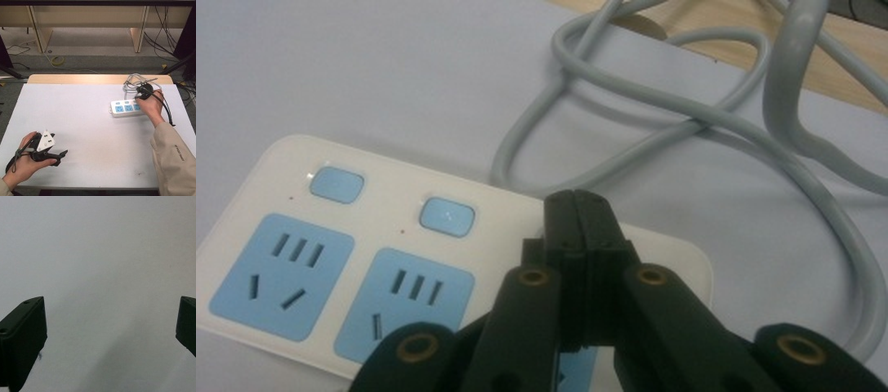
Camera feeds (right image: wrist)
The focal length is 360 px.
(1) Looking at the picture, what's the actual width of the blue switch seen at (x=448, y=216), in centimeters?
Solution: 1.1
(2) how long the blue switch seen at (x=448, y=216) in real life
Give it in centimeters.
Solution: 1.8
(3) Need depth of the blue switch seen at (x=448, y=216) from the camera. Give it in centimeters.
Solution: 12.2
